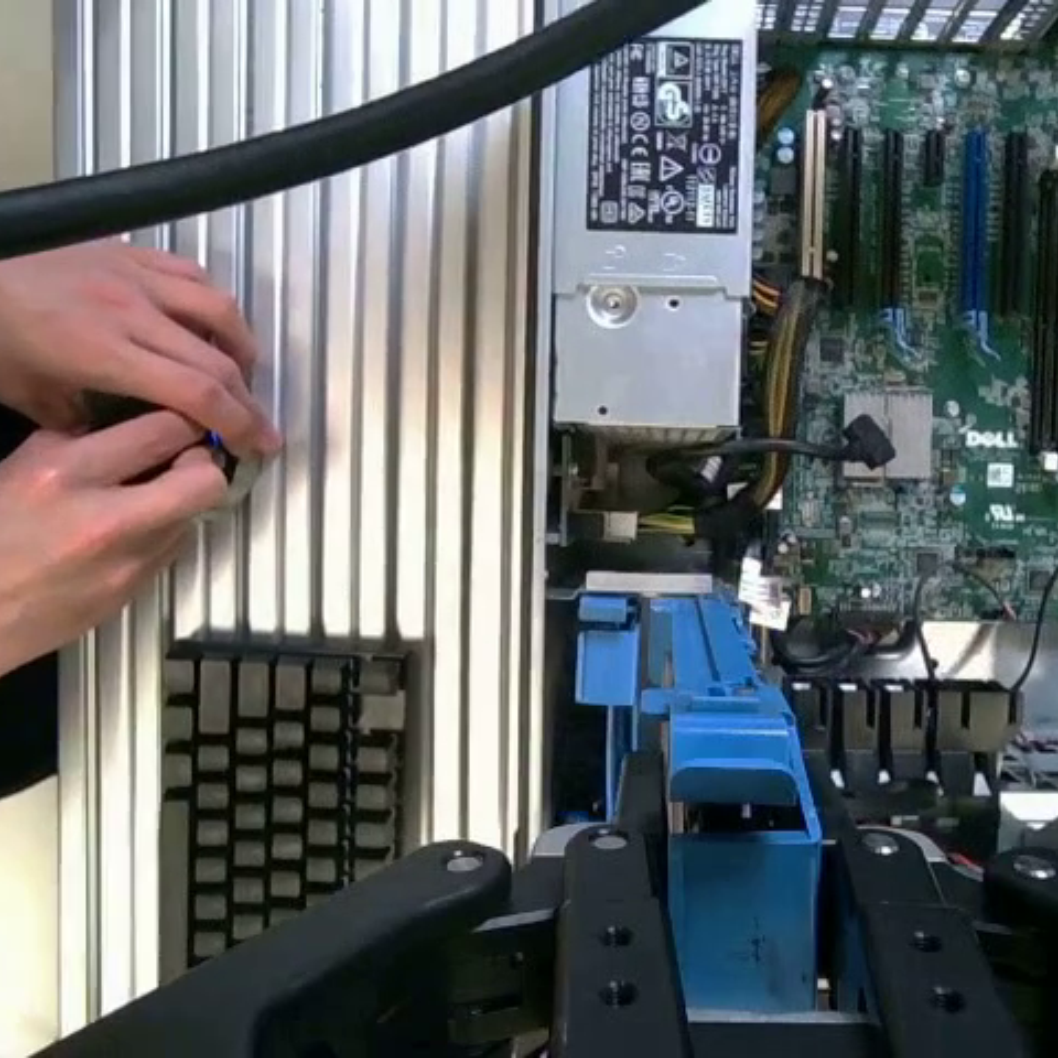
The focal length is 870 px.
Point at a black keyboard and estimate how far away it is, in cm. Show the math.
Pixel: (287, 796)
Opposite edges: (166, 802), (402, 802)
Size in pixels = 402 - 166 = 236 px
True size: about 11.9 cm
Depth = focal length * true size / size in pixels = 870 * 11.9 / 236 = 43.9 cm
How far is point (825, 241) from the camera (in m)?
0.434
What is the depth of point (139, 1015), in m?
0.074
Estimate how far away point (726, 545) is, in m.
0.393
